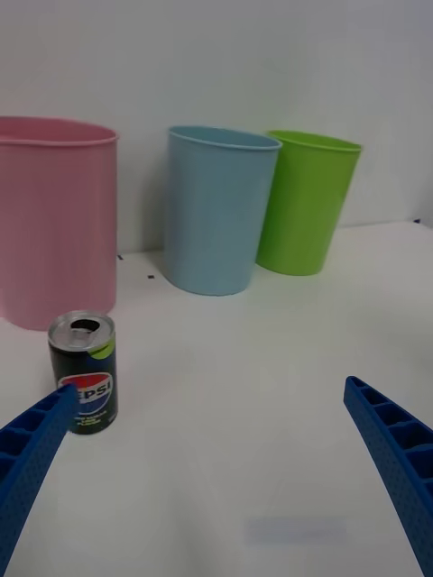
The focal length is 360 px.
Operator: Which is the far one, the spot at pixel [300, 440] or the spot at pixel [288, 186]? Answer in a sentence.
Robot: Between the spot at pixel [300, 440] and the spot at pixel [288, 186], the one lying at greater depth is the spot at pixel [288, 186].
Operator: Between the spot at pixel [80, 481] and the spot at pixel [166, 16], which is nearer the lens? Answer in a sentence.
Robot: The nearer to the camera, of the spot at pixel [166, 16] and the spot at pixel [80, 481], is the spot at pixel [80, 481].
Operator: distance the spot at pixel [288, 186] and the spot at pixel [80, 481]
Answer in a sentence.
Robot: The vector from the spot at pixel [288, 186] to the spot at pixel [80, 481] has a length of 486 mm.
Operator: Verify: the spot at pixel [378, 169] has smaller depth from the camera than the spot at pixel [242, 413]. (yes/no)
Robot: no
Operator: Guess how far the spot at pixel [58, 172] is from the lens. Answer in a sentence.
Robot: The z-distance from the camera to the spot at pixel [58, 172] is 343 mm.
Operator: If I drew a straight line from the spot at pixel [300, 440] to the spot at pixel [378, 169], how long would it be? Answer in a sentence.
Robot: In the real scene, the spot at pixel [300, 440] and the spot at pixel [378, 169] are separated by 729 mm, point to point.
Operator: Tell me how far it is between the spot at pixel [58, 172] and the spot at pixel [166, 16]. Answer in a sentence.
Robot: Between the spot at pixel [58, 172] and the spot at pixel [166, 16], the distance is 313 mm.
